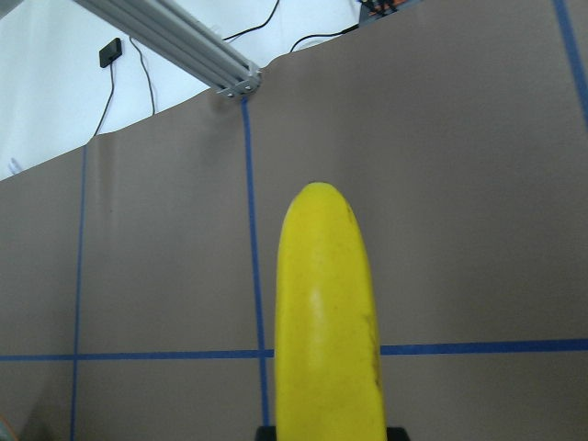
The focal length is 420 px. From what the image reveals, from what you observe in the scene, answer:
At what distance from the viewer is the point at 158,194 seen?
2.277 ft

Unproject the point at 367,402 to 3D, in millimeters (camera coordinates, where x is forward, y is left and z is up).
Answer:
(130, -23, -56)

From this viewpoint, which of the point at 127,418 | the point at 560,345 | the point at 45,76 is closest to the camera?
the point at 560,345

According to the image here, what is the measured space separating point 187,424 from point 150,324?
15.8 centimetres

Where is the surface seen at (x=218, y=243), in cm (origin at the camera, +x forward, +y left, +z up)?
(60.8, 10.9, -3.6)

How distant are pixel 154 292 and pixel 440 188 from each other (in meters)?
0.45

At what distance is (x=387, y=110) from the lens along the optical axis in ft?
1.65

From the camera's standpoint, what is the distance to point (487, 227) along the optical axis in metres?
0.42

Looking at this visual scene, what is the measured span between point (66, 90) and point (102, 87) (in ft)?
0.54

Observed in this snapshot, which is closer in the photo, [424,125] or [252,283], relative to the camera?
[424,125]

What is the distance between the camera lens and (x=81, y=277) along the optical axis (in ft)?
2.51

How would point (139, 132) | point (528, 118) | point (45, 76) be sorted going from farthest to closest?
point (45, 76) → point (139, 132) → point (528, 118)

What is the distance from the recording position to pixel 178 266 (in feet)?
2.10

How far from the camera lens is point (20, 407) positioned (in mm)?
798

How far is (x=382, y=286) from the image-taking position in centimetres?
47.0

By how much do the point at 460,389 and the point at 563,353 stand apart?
0.319 feet

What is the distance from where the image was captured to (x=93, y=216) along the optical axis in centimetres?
78.0

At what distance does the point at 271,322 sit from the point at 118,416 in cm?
31.9

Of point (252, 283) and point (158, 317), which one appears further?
point (158, 317)

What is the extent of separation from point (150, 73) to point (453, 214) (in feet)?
2.52

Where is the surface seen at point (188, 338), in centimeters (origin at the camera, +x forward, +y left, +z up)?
(60.6, 15.1, -17.1)

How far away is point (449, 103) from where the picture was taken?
1.529ft

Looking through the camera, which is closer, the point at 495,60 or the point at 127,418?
the point at 495,60
